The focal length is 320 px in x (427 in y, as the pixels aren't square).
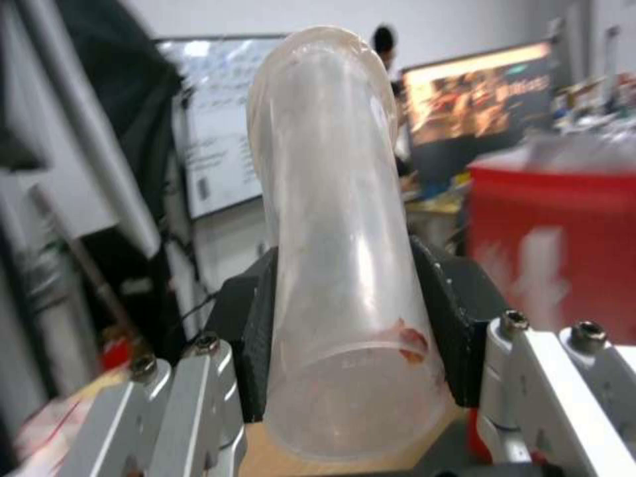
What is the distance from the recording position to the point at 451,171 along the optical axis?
1373 millimetres

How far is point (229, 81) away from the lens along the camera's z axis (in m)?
2.354

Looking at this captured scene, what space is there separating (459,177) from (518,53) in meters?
0.443

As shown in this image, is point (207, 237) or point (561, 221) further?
point (207, 237)

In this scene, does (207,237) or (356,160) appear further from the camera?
(207,237)

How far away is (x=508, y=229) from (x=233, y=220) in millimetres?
2498

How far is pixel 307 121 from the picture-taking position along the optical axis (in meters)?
0.127

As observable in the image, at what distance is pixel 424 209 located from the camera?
1.441 meters

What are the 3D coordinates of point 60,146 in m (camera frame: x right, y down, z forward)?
(-1.620, -0.449, 2.011)

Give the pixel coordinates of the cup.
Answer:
(338, 265)

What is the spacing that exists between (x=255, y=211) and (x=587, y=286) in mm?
2622

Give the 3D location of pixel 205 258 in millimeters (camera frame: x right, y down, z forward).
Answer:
(-879, 103, 2543)

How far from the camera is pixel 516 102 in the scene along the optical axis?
4.423 ft

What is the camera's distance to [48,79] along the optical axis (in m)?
0.821

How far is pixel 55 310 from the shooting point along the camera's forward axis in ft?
4.153

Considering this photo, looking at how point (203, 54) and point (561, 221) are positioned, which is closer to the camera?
point (561, 221)

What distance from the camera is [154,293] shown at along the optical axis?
83.70 inches
